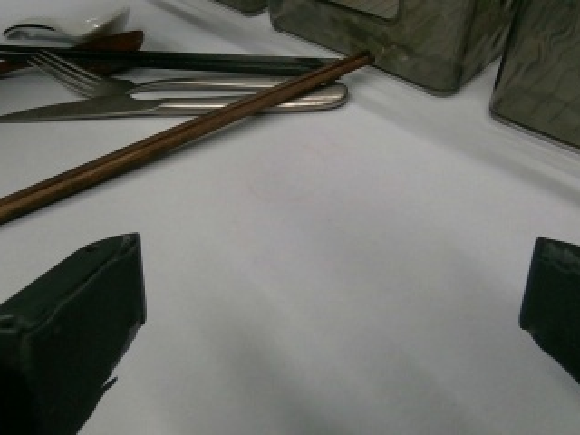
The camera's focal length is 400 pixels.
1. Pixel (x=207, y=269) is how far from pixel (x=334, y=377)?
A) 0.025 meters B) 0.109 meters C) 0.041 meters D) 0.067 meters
D) 0.067 meters
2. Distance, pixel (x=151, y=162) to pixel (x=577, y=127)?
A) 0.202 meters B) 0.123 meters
A) 0.202 meters
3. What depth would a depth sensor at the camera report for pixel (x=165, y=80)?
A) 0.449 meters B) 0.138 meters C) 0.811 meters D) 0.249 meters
D) 0.249 meters
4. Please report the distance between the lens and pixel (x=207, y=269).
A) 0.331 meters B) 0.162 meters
B) 0.162 meters
